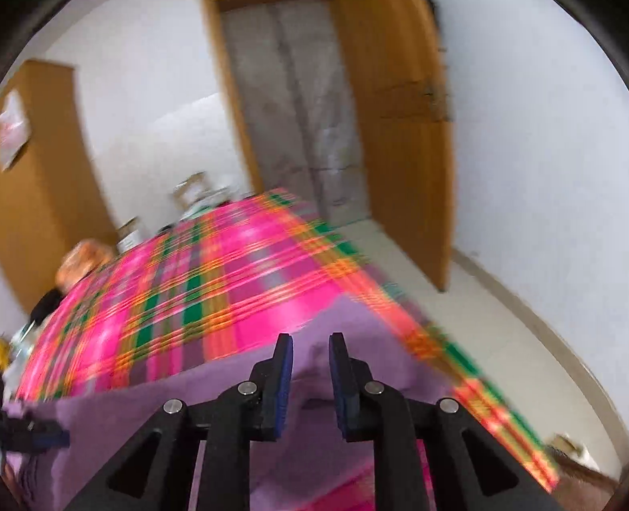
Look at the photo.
(1) what depth is pixel (424, 278) at
Give it in metres.
Solution: approximately 1.247 m
(2) Tell me the distance from the viewpoint to pixel (357, 483). Give it in metres.
Solution: approximately 0.091 m
(3) depth check: pixel (307, 93) vs pixel (359, 399), which is farther
Solution: pixel (307, 93)
(4) Pixel (108, 347) or pixel (486, 348): which one is nearer the camera?
Solution: pixel (108, 347)
(5) how far is it pixel (108, 347) to pixel (359, 399)
Give it in metres.
Solution: approximately 0.347 m
(6) distance from camera to pixel (258, 373)? Give it in metres.
Solution: approximately 0.089 m
